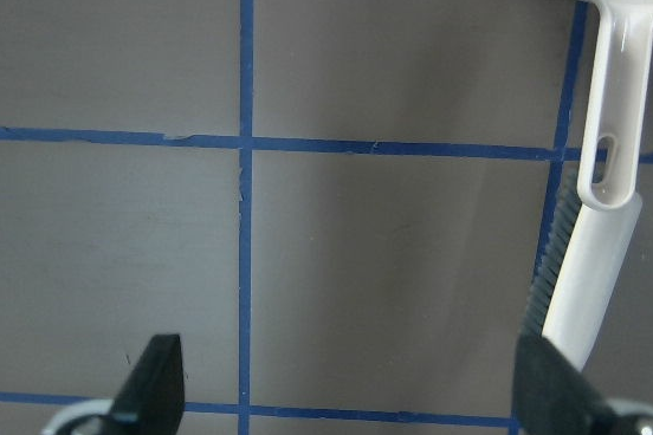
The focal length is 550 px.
[INFO] the handle at (626, 25) span (inches): 5.1
